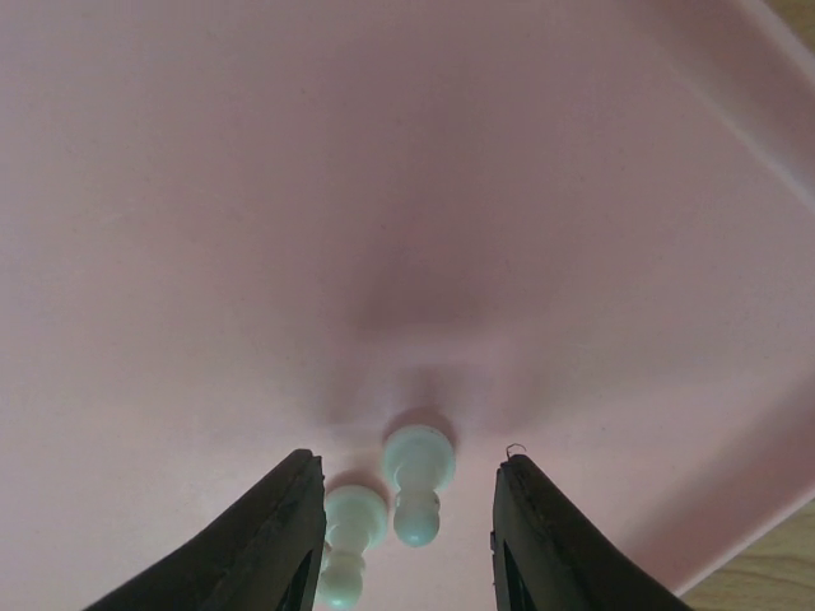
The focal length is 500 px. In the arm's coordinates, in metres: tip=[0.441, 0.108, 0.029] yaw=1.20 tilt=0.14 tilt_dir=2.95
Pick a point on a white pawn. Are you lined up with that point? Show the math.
White pawn: at (420, 457)
Going straight down, the gripper lands at: (413, 481)
Gap right in the picture ≈ 0.002 m
Gap up in the picture ≈ -0.002 m
Picture right, in the arm's axes = (cos(yaw), sin(yaw)) = (cos(1.20), sin(1.20)) = (0.362, 0.932)
Picture up, in the arm's axes = (-sin(yaw), cos(yaw)) = (-0.932, 0.362)
Move = gap right · picture right + gap up · picture up = 0.002 · (0.362, 0.932) + (-0.002) · (-0.932, 0.362) = (0.003, 0.001) m
Goal = tip + move = (0.441, 0.108) + (0.003, 0.001) = (0.444, 0.109) m
Length of the move = √(0.003² + 0.001²) = 0.003 m
Lined up (within 0.02 m)? 0.003 < 0.02, so yes
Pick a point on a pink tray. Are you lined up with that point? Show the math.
Pink tray: at (284, 210)
Going straight down, the gripper lands at: (413, 481)
Gap right in the picture ≈ -0.024 m
Gap up in the picture ≈ 0.050 m
Picture right, in the arm's axes = (cos(yaw), sin(yaw)) = (cos(1.20), sin(1.20)) = (0.362, 0.932)
Picture up, in the arm's axes = (-sin(yaw), cos(yaw)) = (-0.932, 0.362)
Move = gap right · picture right + gap up · picture up = -0.024 · (0.362, 0.932) + 0.050 · (-0.932, 0.362) = (-0.055, -0.004) m
Goal = tip + move = (0.441, 0.108) + (-0.055, -0.004) = (0.386, 0.104) m
Length of the move = √((-0.055)² + (-0.004)²) = 0.055 m
Lined up (within 0.02 m)? 0.055 ≥ 0.02, so no
